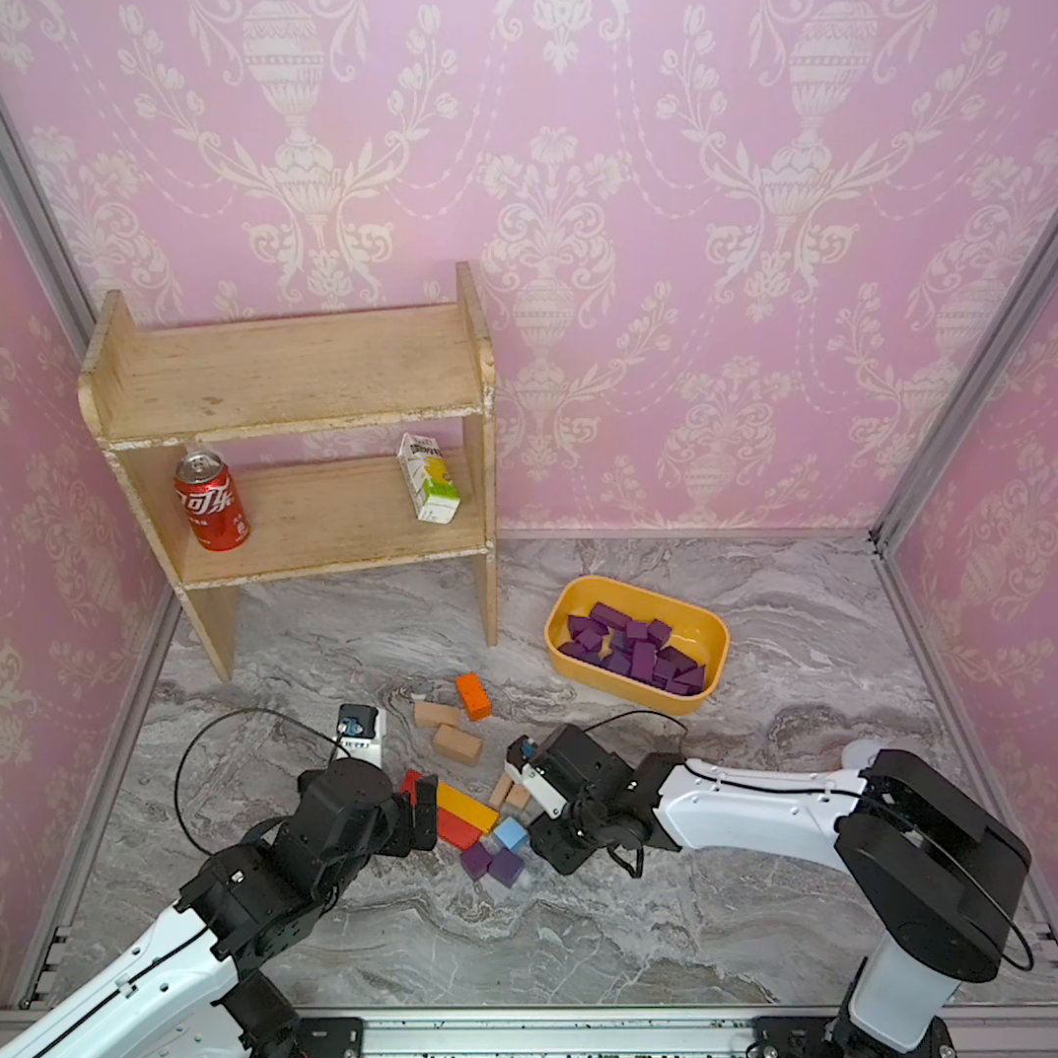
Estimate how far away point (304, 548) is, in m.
0.919
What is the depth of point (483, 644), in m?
1.090
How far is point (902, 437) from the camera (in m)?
1.116
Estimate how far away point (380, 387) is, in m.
0.775
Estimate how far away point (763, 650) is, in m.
1.083
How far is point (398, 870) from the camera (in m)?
0.882
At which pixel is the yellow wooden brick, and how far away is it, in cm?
(452, 801), 92.5 cm
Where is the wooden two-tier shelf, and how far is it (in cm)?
(272, 449), 113.3 cm
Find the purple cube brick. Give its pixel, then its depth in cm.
(505, 866), 86.2 cm
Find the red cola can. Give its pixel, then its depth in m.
(206, 491), 0.839 m
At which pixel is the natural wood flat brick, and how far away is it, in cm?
(457, 742), 96.0 cm
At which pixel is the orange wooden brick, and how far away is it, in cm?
(476, 703), 100.1 cm
